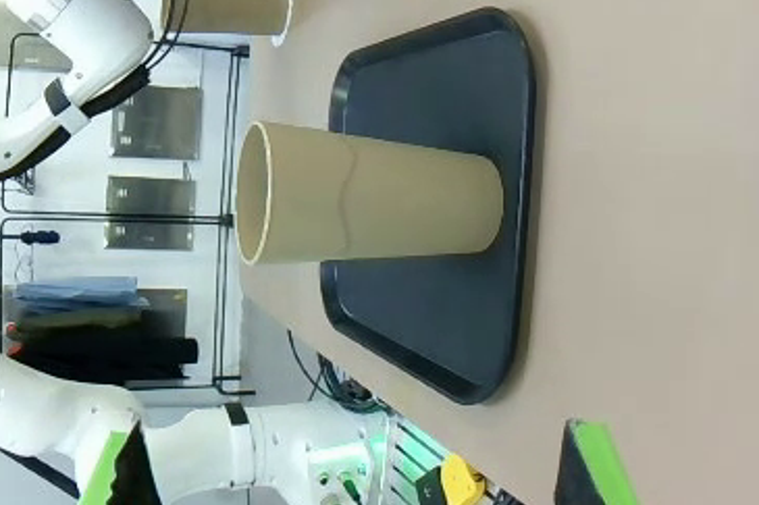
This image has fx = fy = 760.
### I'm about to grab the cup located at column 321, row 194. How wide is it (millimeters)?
70 millimeters.

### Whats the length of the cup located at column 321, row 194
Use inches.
6.7 inches.

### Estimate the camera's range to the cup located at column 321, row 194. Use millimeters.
421 millimeters.

